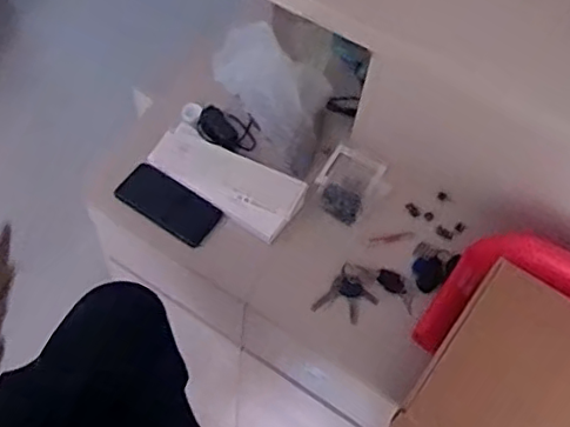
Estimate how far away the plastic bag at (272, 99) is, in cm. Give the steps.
Edges: (213, 58), (315, 151)
True span across the line of sight: about 21.3 cm
Span in the image = sqrt((315 - 213)^2 + (151 - 58)^2) = 138 px
Focal length: about 680 px
Depth = focal length * true span / span in the image = 680 * 21.3 / 138 = 105.0 cm
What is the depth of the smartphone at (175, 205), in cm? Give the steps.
Edges: (127, 176), (211, 232)
True span across the line of sight: about 15.4 cm
Span in the image = sqrt((211 - 127)^2 + (232 - 176)^2) = 101 px
Depth = focal length * true span / span in the image = 680 * 15.4 / 101 = 103.7 cm
